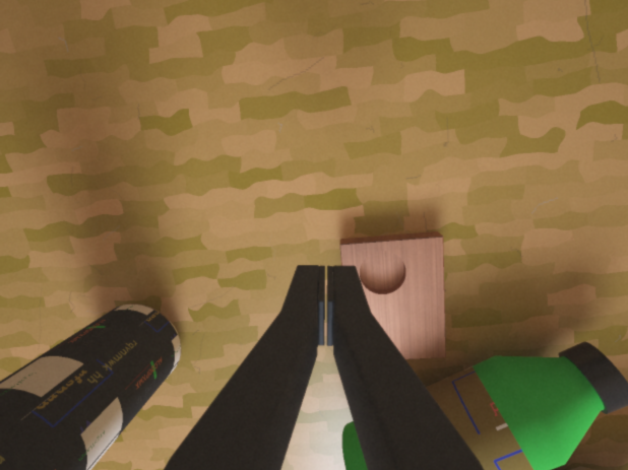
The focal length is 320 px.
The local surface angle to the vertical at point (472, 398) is 19 degrees.
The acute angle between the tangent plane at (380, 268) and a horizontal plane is 0 degrees.
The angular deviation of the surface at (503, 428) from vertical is 55 degrees.
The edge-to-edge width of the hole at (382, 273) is 1.0 inches.
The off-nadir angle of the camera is 15 degrees.
